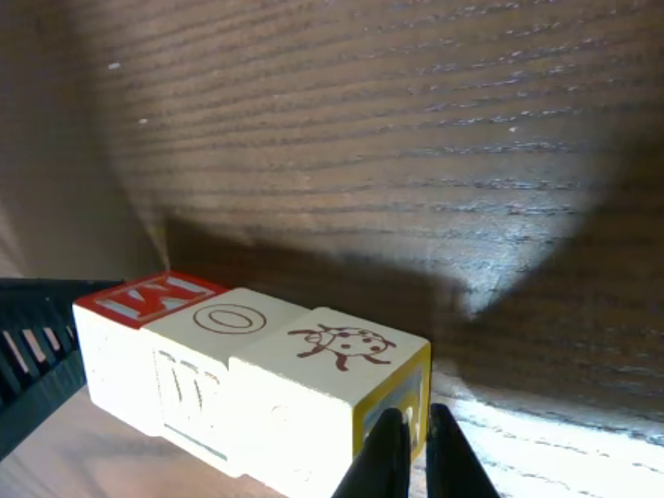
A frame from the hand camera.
For the TCP to aim directly at the white block at <338, 367>, the required in-plane correction is 0.013 meters left and 0.012 meters up.
In this image, the depth of the white block at <338, 367> is roughly 0.098 meters.
